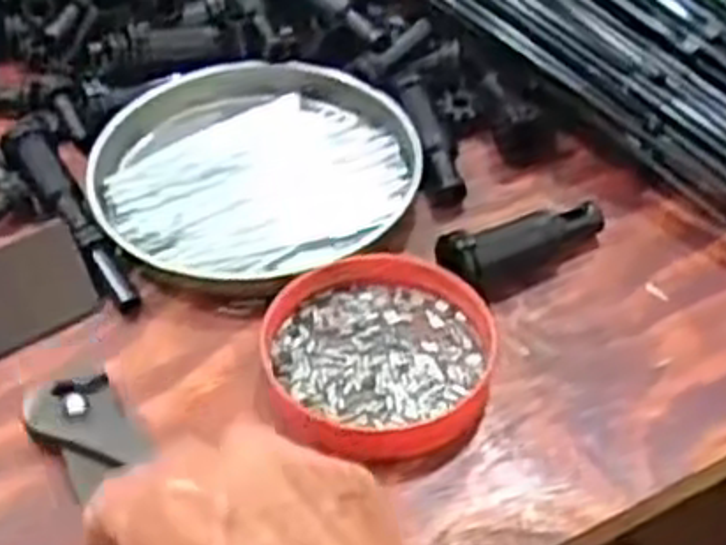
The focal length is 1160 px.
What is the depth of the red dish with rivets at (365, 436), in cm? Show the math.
Edge pixels: (260, 345), (498, 345)
True size: about 8.5 cm
Size in the image = 498 - 260 = 238 px
Distance from the camera = focal length * true size / size in the image = 1160 * 8.5 / 238 = 41.4 cm
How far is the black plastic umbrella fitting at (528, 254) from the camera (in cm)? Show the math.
Edge pixels: (437, 263), (605, 221)
True size: about 6.5 cm
Size in the image = sqrt((605 - 437)^2 + (263 - 221)^2) = 173 px
Distance from the camera = focal length * true size / size in the image = 1160 * 6.5 / 173 = 43.6 cm
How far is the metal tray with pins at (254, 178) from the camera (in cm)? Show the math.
Edge pixels: (86, 174), (423, 174)
True size: about 14.0 cm
Size in the image = 423 - 86 = 337 px
Distance from the camera = focal length * true size / size in the image = 1160 * 14.0 / 337 = 48.2 cm
